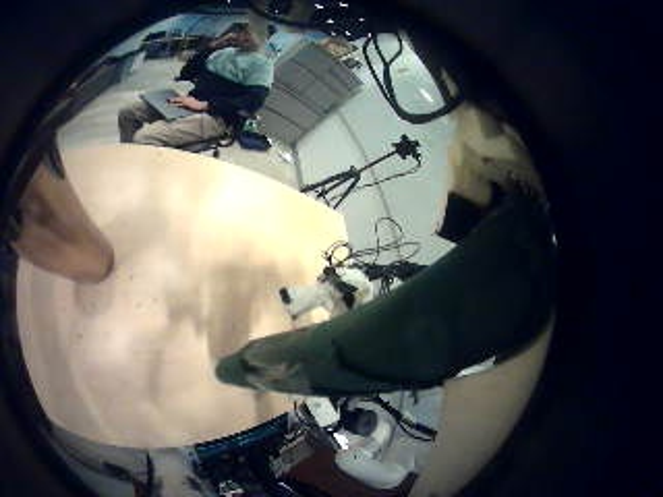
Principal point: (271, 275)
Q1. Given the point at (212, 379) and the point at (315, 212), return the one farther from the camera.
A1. point at (315, 212)

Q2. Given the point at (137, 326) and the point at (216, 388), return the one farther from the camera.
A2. point at (216, 388)

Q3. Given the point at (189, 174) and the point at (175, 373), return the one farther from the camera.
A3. point at (189, 174)

